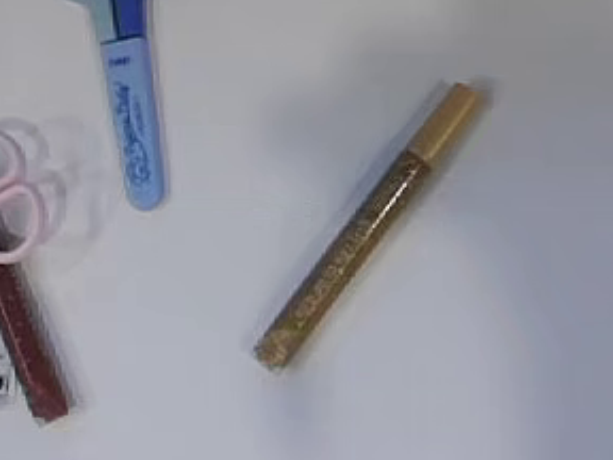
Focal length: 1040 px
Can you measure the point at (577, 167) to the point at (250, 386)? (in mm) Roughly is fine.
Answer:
150
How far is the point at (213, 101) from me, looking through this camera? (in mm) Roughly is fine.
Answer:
423
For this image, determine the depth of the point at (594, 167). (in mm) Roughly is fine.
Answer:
392
